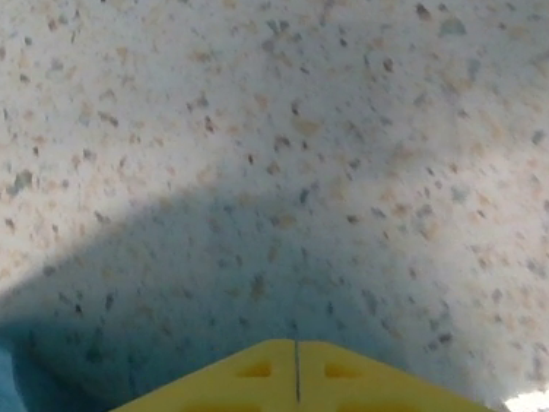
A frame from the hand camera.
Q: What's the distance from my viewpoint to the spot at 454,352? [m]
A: 0.132
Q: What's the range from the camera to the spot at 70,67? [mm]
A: 124
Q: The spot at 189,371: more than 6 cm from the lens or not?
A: Yes.
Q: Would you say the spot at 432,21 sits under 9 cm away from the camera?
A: No.
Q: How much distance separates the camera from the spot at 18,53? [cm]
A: 12.4
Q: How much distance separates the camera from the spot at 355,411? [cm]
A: 7.2
